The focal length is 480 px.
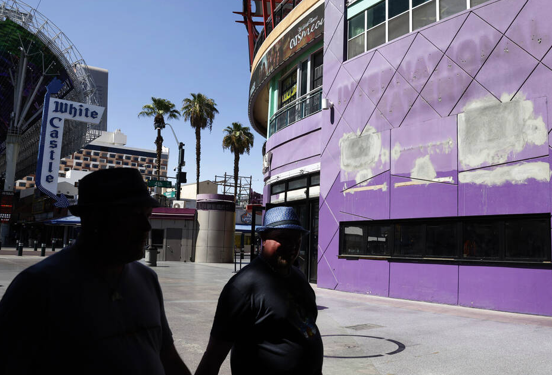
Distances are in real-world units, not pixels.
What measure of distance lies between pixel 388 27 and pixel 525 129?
6.00 meters

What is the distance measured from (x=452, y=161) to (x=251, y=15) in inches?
966

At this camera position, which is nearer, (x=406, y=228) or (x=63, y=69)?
(x=406, y=228)

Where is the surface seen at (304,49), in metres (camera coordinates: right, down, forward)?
(1.17, -5.67, 19.62)

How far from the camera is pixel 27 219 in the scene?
6617 centimetres

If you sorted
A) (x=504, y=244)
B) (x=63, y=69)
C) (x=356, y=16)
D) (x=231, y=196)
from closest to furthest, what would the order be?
(x=504, y=244) < (x=356, y=16) < (x=231, y=196) < (x=63, y=69)

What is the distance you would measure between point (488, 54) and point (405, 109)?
2.85m

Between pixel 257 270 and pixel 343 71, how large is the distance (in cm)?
1494

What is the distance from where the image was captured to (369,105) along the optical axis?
15.7m

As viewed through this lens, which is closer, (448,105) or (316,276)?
(448,105)

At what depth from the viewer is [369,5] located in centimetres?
1631

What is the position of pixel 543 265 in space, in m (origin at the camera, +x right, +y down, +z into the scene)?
(5.99, 1.74, 10.78)

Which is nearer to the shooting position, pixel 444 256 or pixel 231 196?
pixel 444 256

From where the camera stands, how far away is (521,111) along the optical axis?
11.6 metres

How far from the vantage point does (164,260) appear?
36.0 meters

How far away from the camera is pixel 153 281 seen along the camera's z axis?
84.6 inches

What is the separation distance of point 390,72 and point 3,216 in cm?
4562

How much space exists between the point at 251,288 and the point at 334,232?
46.7 feet

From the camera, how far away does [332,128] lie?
17.2 metres

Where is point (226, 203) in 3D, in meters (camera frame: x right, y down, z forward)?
(-3.78, 1.22, 36.69)

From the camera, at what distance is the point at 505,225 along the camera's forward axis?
11.7m

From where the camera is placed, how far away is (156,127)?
47.9 metres

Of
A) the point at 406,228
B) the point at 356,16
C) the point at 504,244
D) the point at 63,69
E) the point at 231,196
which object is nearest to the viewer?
the point at 504,244
